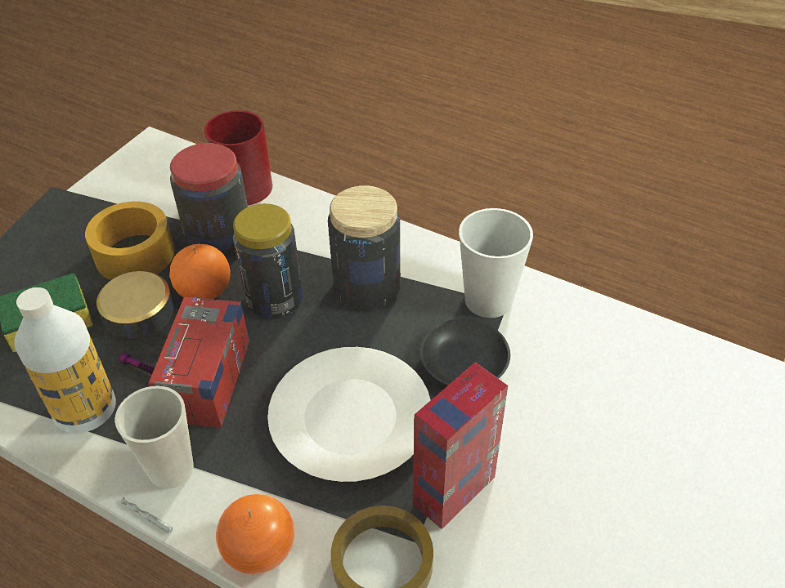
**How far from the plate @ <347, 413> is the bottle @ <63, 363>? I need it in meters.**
Straight line: 0.294 m.

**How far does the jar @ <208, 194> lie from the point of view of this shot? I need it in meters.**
About 1.007 m from the camera.

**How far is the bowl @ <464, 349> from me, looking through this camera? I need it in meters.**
Its depth is about 0.975 m.

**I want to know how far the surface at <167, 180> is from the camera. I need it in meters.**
Its depth is about 1.201 m.

